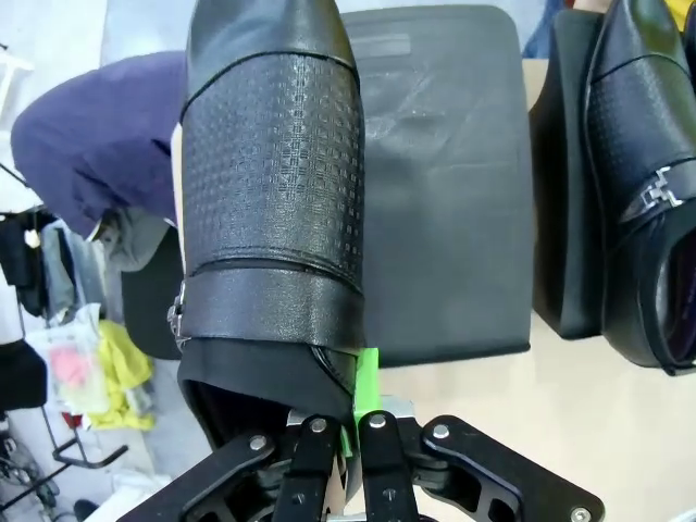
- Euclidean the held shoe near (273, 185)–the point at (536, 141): 26.2 cm.
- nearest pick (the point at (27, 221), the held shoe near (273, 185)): The held shoe near (273, 185).
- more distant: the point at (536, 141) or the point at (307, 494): The point at (536, 141).
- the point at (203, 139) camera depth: 12.0 cm.
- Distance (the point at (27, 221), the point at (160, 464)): 115.0 cm.
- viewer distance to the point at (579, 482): 34.8 cm.
